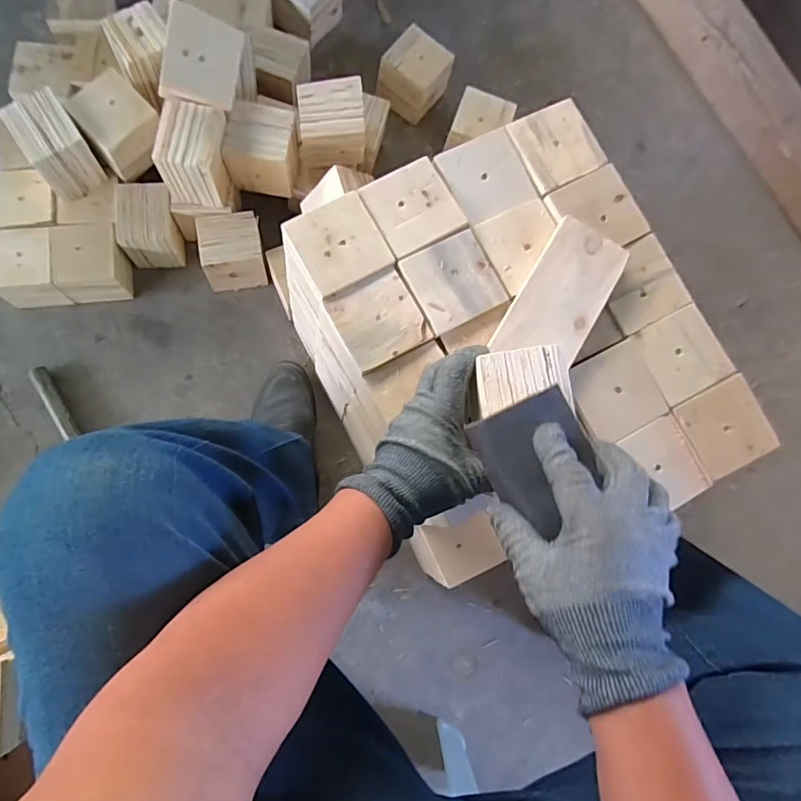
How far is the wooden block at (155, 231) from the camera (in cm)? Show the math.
Edge pixels: (150, 183), (150, 269)
Actual size: about 13.7 cm
Size in pixels = 269 - 183 = 86 px
Focal length: about 490 px
Depth = focal length * actual size / size in pixels = 490 * 13.7 / 86 = 78.1 cm
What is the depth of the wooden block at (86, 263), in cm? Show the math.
Edge pixels: (50, 265), (132, 265)
Actual size: about 13.0 cm
Size in pixels = 132 - 50 = 82 px
Depth = focal length * actual size / size in pixels = 490 * 13.0 / 82 = 77.7 cm
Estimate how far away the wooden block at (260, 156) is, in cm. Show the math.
Edge pixels: (260, 103), (260, 194)
Actual size: about 13.4 cm
Size in pixels = 194 - 103 = 91 px
Depth = focal length * actual size / size in pixels = 490 * 13.4 / 91 = 72.2 cm
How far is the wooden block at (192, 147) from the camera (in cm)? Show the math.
Edge pixels: (186, 101), (198, 207)
Actual size: about 15.3 cm
Size in pixels = sqrt((198 - 186)^2 + (207 - 101)^2) = 107 px
Depth = focal length * actual size / size in pixels = 490 * 15.3 / 107 = 70.1 cm
